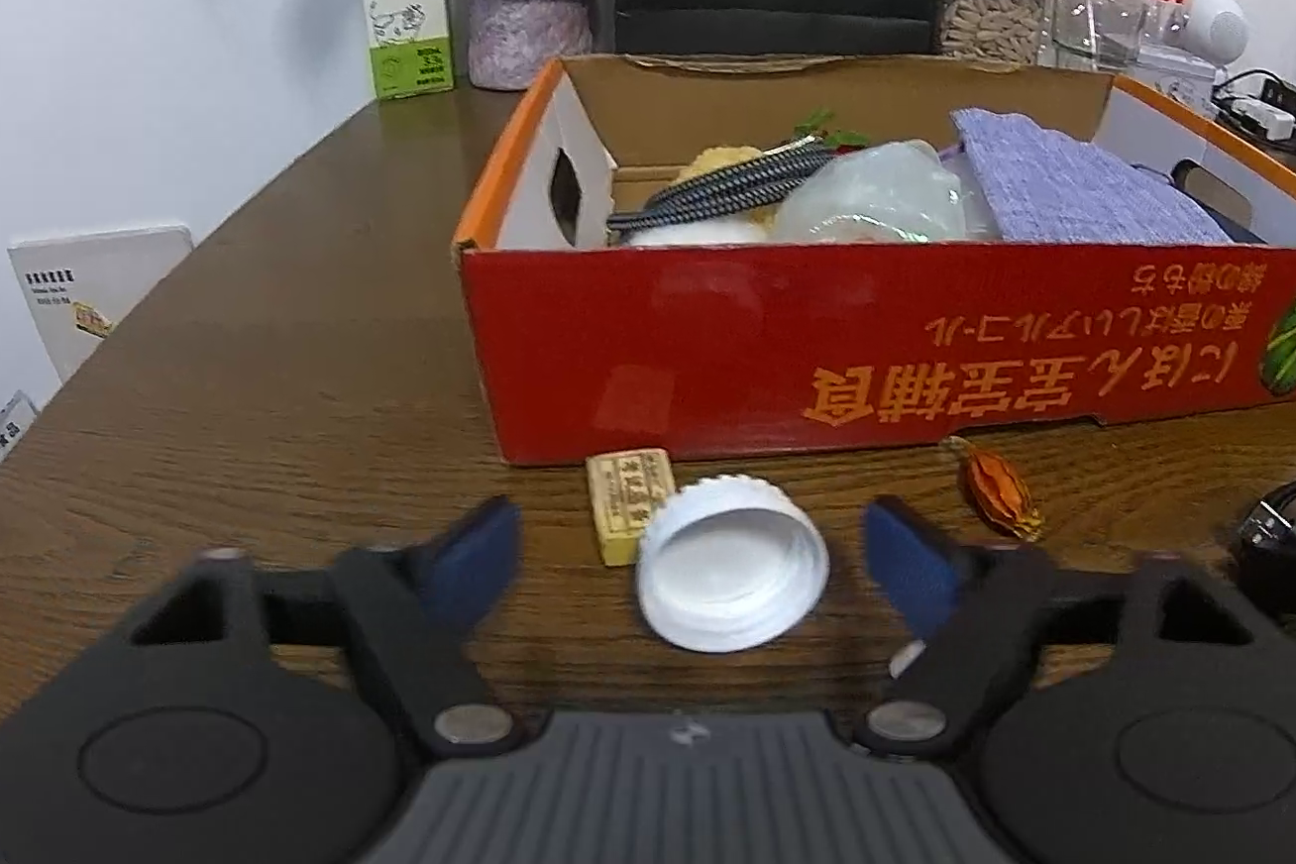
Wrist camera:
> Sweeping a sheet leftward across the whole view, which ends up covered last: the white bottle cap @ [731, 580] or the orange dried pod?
the white bottle cap
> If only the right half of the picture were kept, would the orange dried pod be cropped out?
no
